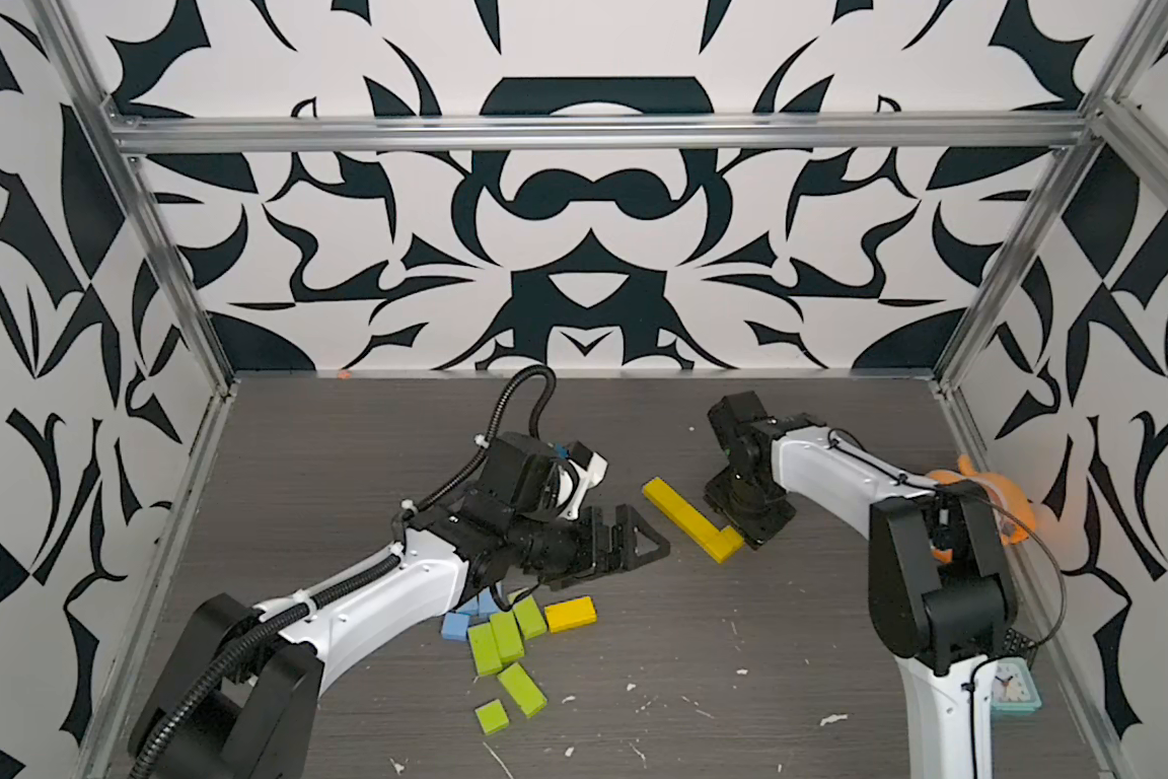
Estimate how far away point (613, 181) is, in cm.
101.8
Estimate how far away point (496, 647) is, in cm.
93.0
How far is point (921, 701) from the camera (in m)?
0.64
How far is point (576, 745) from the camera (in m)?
0.87
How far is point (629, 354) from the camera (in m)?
1.25
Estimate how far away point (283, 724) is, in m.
0.45
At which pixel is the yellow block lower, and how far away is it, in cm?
(561, 617), 95.7 cm
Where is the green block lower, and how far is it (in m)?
(515, 681), 0.902 m
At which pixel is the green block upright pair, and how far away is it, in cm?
(494, 644), 93.1 cm
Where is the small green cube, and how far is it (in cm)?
(491, 714), 88.0 cm
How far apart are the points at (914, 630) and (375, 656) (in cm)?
40.7
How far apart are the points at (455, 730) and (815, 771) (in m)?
0.41
